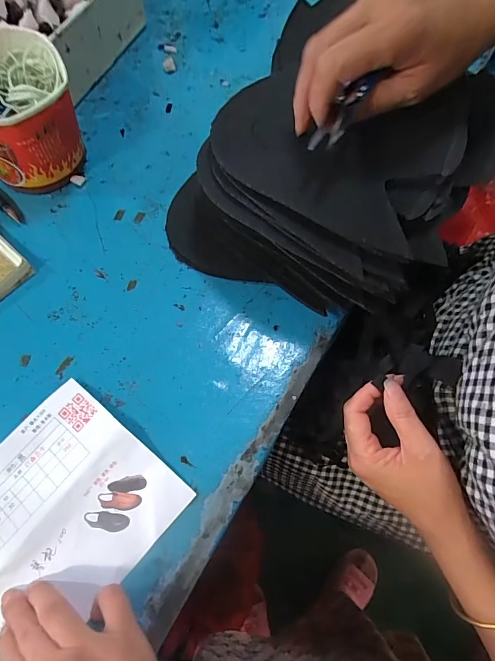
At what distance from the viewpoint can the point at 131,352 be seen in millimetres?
329

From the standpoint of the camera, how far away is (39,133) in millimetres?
351

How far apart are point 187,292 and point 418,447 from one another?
23.6 centimetres

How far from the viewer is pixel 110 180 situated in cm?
41.5

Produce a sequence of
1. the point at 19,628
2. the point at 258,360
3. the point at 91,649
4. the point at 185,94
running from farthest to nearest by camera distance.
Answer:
1. the point at 185,94
2. the point at 258,360
3. the point at 19,628
4. the point at 91,649

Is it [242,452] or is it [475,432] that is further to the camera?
[242,452]

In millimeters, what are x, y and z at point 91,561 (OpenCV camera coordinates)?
(-119, 177, 251)

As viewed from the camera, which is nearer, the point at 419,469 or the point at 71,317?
the point at 419,469

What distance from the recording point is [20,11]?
0.451 metres

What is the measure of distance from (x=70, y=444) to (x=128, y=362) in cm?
8.4

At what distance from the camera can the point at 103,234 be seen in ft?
1.260

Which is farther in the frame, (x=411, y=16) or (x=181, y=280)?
(x=181, y=280)

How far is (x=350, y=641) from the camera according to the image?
0.454 meters

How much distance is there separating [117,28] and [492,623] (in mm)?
690

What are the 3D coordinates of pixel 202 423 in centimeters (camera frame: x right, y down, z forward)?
(-3.9, 8.2, 30.5)

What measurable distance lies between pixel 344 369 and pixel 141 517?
0.751 ft

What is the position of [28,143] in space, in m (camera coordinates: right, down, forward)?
(-0.197, -0.160, 0.352)

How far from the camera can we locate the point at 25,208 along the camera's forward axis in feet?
1.298

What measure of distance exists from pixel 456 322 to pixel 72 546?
1.298 feet

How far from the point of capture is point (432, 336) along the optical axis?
40.1 centimetres

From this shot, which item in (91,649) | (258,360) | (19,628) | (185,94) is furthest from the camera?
(185,94)

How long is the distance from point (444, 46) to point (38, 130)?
1.027ft

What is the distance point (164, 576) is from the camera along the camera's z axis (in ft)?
0.820
